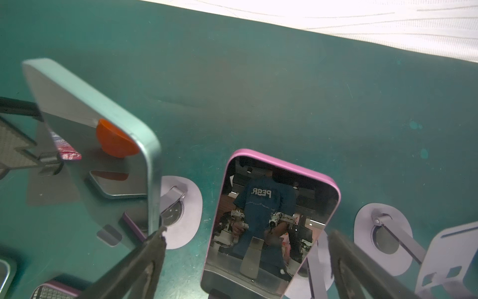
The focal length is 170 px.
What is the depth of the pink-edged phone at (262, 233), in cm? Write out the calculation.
Real size ≈ 6.9 cm
Opposite edges: (214, 218), (310, 248)
Size in pixels = sqrt((310 - 214)^2 + (248 - 218)^2) = 101 px
Depth = focal length * real size / size in pixels = 170 * 6.9 / 101 = 11.6 cm
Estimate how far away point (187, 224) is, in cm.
21.5
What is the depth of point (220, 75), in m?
0.268
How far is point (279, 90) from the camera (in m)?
0.268
